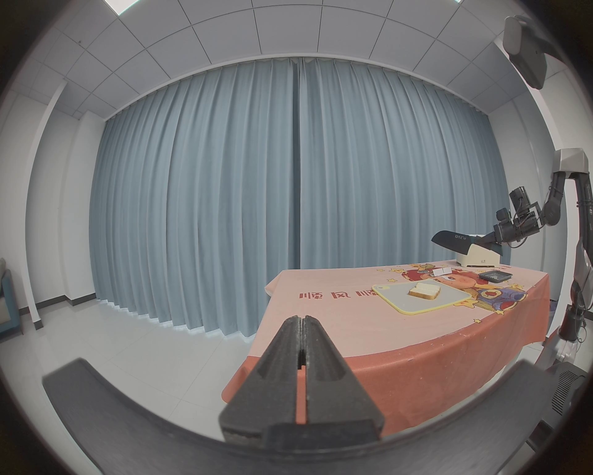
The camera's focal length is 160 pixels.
Operator: Which is farther away in this picture, the point at column 281, row 281 or the point at column 429, row 158?
Robot: the point at column 429, row 158
Operator: Estimate the distance between the camera and the point at column 203, row 302. Answer in cm. A rough figure will do.
Robot: about 121 cm
Operator: Please report the distance between the lens and the point at column 196, row 148. Answer in cm. A rough figure will do.
Robot: about 120 cm
Operator: Depth of the point at column 151, row 227 from the viewer (cm)? A rough figure will do.
Robot: about 121 cm
Operator: Any idea how far the point at column 289, row 202 is from the point at column 353, row 104 (cm)? A rough figure will do.
Robot: about 115 cm
